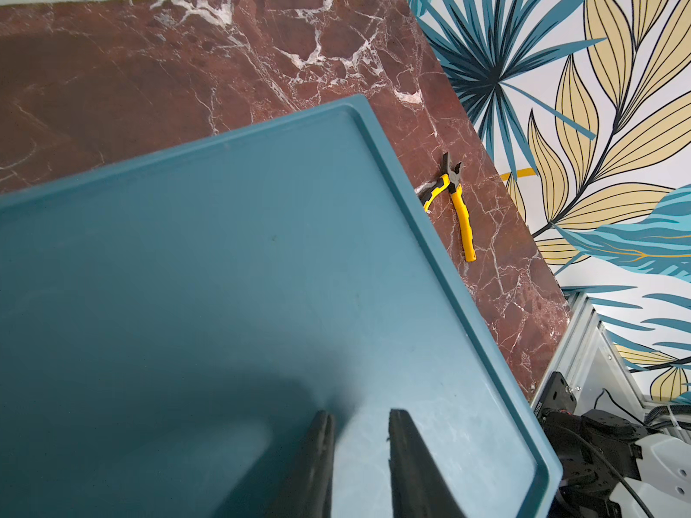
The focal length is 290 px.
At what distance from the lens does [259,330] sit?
0.322 feet

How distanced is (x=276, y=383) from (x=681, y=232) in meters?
0.701

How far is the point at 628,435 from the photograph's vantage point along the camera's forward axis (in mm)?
333

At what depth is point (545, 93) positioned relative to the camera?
1.663ft

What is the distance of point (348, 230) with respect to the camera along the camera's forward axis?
0.122 meters

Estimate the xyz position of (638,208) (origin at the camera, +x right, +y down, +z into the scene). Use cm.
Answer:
(52.0, -8.4, 48.5)

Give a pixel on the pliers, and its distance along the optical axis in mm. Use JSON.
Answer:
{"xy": [458, 201], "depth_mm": 476}

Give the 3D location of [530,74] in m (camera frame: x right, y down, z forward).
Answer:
(0.338, -0.315, 0.510)

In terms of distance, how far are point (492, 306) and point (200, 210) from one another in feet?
1.602

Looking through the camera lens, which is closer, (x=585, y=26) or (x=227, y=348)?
(x=227, y=348)

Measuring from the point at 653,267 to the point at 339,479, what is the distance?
71.7 centimetres

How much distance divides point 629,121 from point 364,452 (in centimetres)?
62.8

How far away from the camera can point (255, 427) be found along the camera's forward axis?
0.088 meters

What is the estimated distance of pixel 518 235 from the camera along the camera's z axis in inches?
21.83

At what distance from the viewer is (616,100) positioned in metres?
0.441

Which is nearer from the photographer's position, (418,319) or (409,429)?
(409,429)

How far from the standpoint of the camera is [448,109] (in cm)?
53.7
